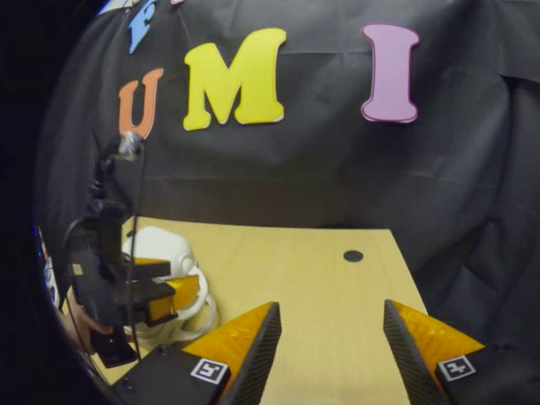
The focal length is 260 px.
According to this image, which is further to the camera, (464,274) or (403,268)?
(464,274)

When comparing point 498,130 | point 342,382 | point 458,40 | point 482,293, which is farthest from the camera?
point 482,293

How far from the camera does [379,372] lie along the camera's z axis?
301 millimetres

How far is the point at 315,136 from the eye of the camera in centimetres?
66.5

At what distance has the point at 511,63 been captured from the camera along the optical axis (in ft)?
1.360

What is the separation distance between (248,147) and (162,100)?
0.402 meters

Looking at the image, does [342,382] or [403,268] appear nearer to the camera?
[342,382]

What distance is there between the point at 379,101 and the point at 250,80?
1.239 feet

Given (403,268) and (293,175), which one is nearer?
(403,268)

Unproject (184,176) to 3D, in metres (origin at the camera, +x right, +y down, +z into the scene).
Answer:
(-0.310, -0.100, 0.843)

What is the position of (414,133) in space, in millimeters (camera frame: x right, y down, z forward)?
(406, -236, 606)

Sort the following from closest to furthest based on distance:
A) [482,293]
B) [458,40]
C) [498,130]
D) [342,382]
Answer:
[342,382], [458,40], [498,130], [482,293]

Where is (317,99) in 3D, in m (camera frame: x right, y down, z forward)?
(0.116, -0.323, 0.622)

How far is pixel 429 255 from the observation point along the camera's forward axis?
77.3 cm

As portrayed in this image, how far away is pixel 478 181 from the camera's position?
24.79 inches

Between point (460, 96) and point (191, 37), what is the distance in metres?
0.922

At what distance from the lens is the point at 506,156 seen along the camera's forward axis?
1.938 feet

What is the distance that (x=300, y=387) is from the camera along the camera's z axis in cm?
30.4

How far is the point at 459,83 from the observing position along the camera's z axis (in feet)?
1.698

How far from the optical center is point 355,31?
1.703 feet

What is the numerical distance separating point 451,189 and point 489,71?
1.700 ft

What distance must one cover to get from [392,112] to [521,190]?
601 mm

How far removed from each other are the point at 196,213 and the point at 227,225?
0.129 meters
